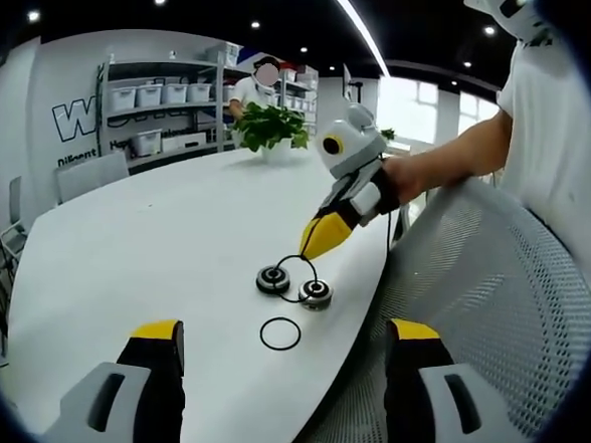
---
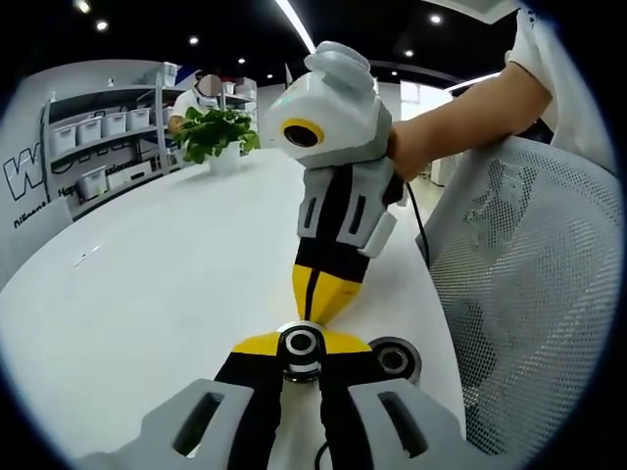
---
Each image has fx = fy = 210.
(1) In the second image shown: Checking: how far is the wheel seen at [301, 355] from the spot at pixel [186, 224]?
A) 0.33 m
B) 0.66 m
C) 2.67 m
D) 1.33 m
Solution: A
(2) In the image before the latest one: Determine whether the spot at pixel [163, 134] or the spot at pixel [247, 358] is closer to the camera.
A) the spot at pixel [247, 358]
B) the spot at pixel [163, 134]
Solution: A
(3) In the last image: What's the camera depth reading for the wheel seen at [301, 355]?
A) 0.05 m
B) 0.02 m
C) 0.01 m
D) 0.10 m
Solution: D
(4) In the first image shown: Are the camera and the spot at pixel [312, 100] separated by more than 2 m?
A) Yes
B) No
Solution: A
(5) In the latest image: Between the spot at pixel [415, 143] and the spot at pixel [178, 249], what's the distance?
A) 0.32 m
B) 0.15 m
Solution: A
